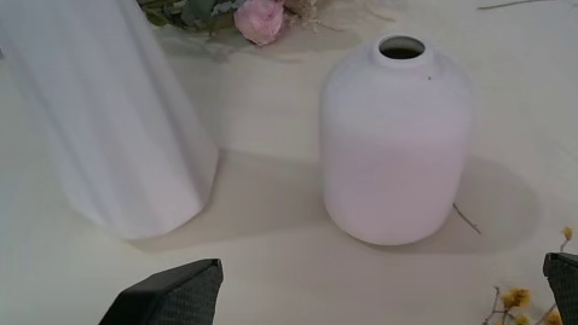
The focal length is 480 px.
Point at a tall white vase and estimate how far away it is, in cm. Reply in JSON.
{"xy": [133, 151], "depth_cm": 20.8}
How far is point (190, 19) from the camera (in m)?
0.343
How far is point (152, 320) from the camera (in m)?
0.069
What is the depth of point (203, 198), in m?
0.256
